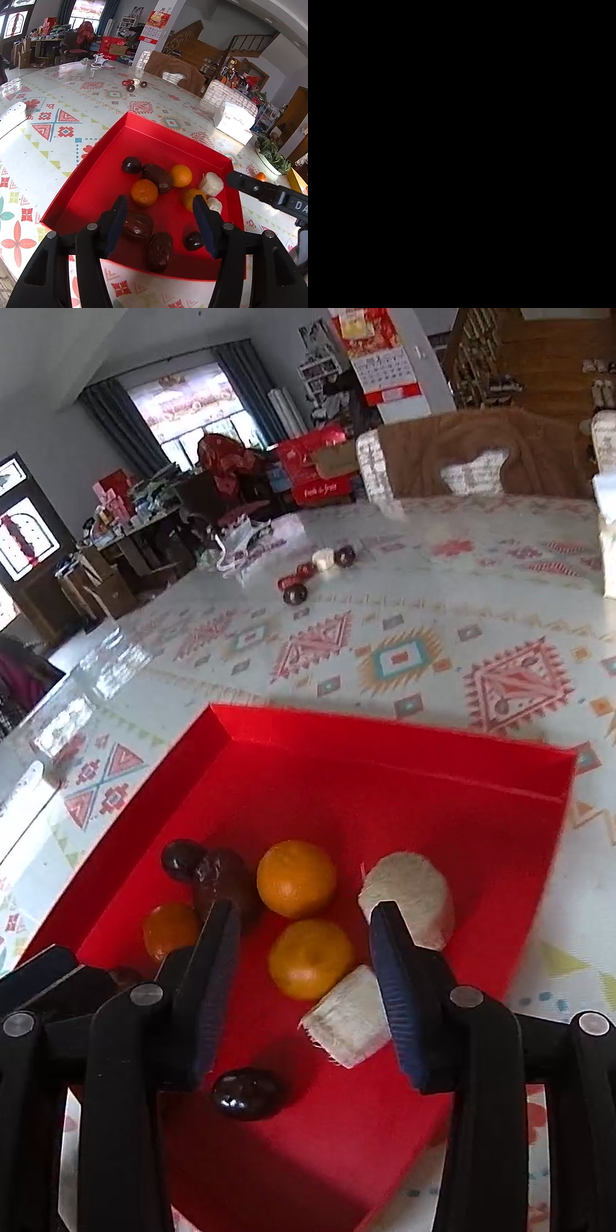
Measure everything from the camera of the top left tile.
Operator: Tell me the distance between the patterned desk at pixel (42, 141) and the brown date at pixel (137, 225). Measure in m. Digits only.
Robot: 0.200
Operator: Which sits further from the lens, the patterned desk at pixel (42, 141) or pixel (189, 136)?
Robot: pixel (189, 136)
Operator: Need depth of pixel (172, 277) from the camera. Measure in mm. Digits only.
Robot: 94
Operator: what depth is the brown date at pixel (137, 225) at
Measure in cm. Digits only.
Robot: 13.1
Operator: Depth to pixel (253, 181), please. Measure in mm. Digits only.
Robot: 116
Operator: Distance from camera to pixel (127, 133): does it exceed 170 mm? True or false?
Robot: True
